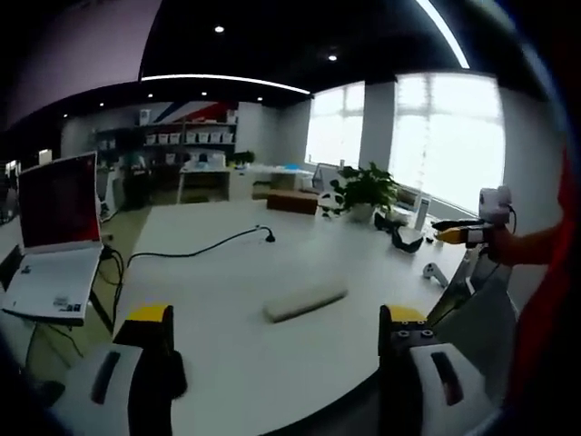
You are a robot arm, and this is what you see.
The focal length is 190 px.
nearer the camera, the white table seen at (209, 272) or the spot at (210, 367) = spot at (210, 367)
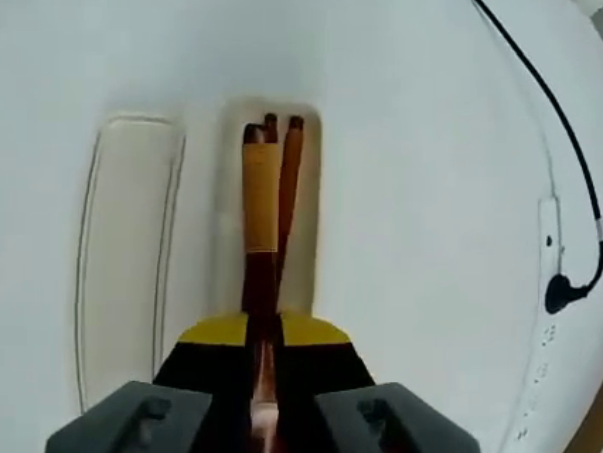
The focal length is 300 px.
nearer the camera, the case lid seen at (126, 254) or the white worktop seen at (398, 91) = case lid
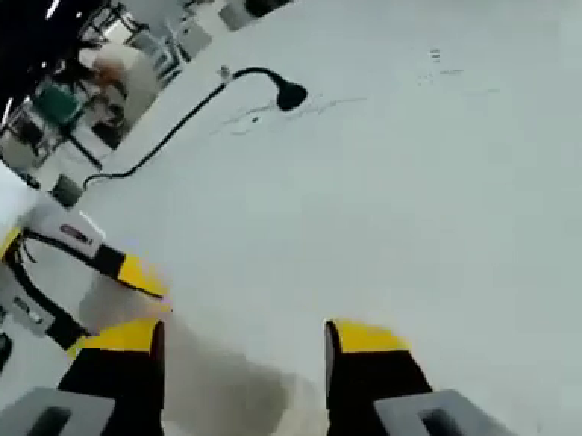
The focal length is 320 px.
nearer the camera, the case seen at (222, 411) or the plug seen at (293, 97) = case
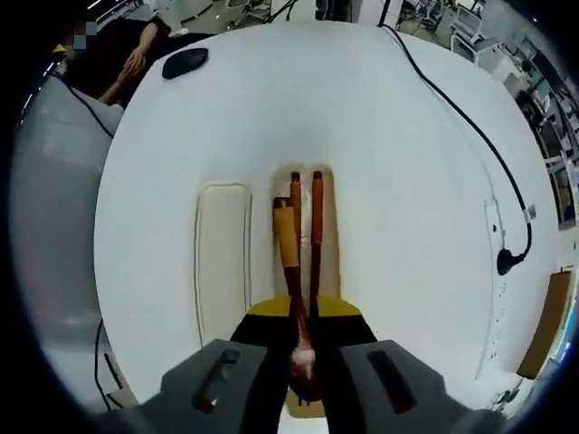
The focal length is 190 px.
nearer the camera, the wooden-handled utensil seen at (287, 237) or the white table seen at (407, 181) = wooden-handled utensil
